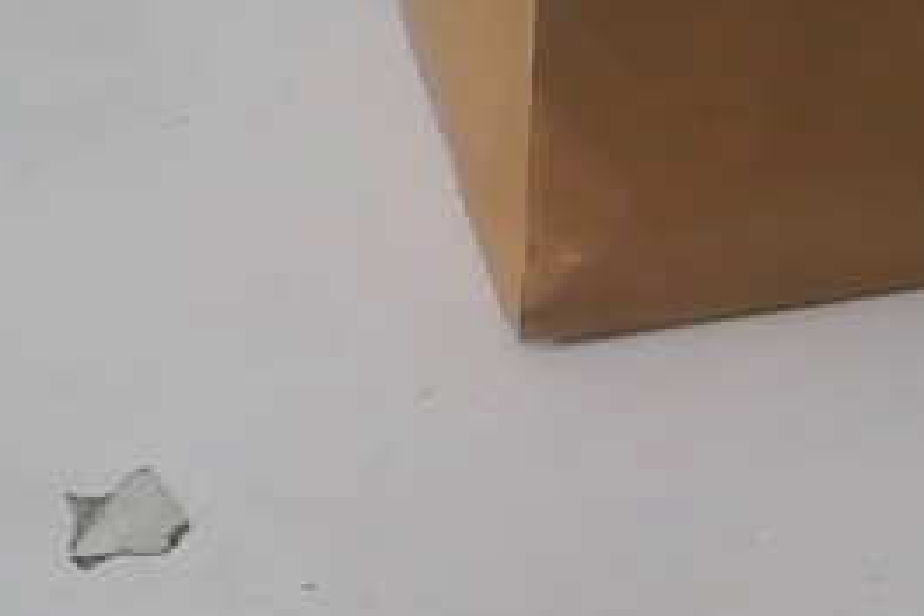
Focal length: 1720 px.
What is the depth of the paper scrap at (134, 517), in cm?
30.4
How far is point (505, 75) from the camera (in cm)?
32.2
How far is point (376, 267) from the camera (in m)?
0.370
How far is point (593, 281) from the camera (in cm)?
33.9
